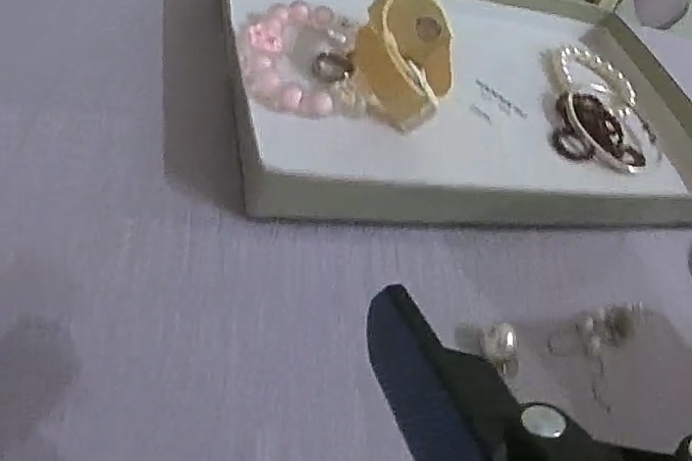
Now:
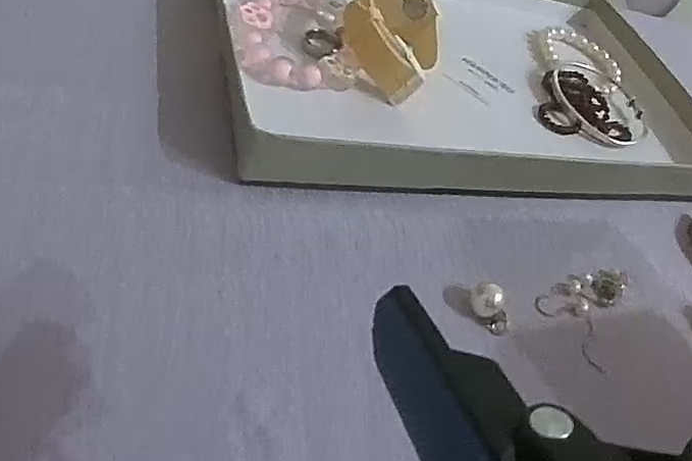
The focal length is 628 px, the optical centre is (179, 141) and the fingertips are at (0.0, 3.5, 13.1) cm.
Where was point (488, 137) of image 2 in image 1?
[502, 166]
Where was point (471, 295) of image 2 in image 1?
[483, 336]
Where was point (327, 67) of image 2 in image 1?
[338, 94]
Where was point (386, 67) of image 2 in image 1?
[399, 93]
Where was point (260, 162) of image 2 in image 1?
[268, 197]
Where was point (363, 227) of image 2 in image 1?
[371, 259]
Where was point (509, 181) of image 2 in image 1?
[522, 213]
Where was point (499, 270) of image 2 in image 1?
[511, 307]
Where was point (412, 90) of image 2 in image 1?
[425, 118]
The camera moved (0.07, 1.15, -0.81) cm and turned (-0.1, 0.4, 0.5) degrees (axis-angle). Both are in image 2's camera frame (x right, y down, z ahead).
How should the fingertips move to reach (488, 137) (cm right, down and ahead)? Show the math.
Same point in image 1: (502, 166)
Lens distortion: too large to triangulate
Depth by eye ≈ 27.6 cm
Right of the camera ≈ 14.9 cm
Down from the camera ≈ -0.2 cm
From the fingertips = (right, down, depth) − fingertips = (14.9, -0.2, 27.6) − (0.0, 3.5, 13.1) = (14.9, -3.7, 14.5) cm
Between the fingers? no
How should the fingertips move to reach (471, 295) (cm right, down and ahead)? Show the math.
Same point in image 1: (483, 336)
Lens distortion: too large to triangulate
Depth by eye ≈ 20.2 cm
Right of the camera ≈ 10.5 cm
Down from the camera ≈ 5.5 cm
From the fingertips = (right, down, depth) − fingertips = (10.5, 5.5, 20.2) − (0.0, 3.5, 13.1) = (10.5, 2.0, 7.1) cm
Between the fingers? no
